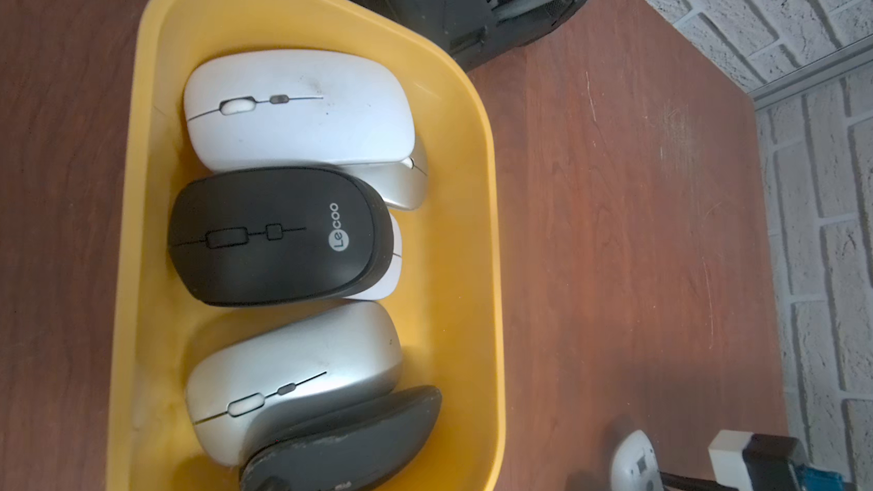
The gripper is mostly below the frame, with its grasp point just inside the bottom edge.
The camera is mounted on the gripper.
Prompt: Compute the distance between the fingertips and the dark mouse.
[a] 3 inches [b] 2 inches
Response: a

